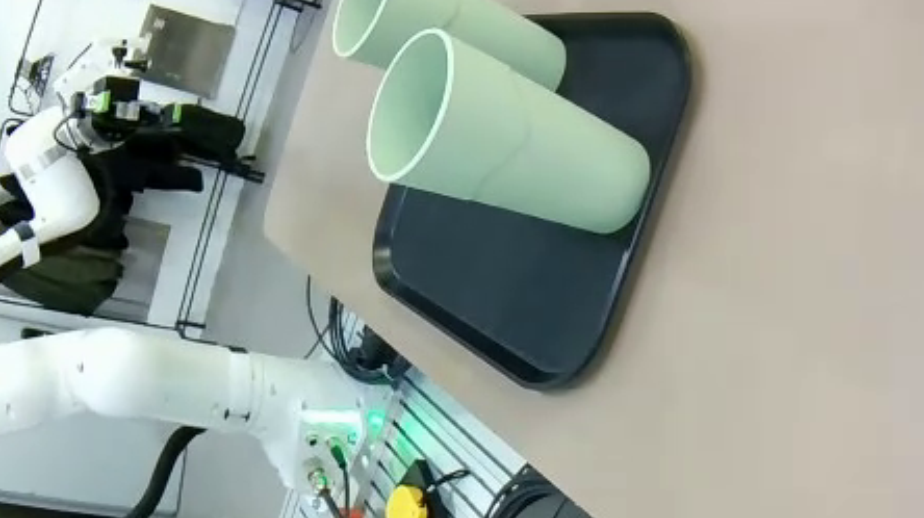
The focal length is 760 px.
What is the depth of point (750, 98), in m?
0.38
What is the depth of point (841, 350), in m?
0.32
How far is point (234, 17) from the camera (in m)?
3.03
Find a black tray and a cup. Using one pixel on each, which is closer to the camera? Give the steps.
Black tray: pixel (525, 290), depth ~ 51.9 cm
Cup: pixel (465, 130), depth ~ 35.4 cm
Compare the depths: 35.4 < 51.9
Closer to the camera: cup
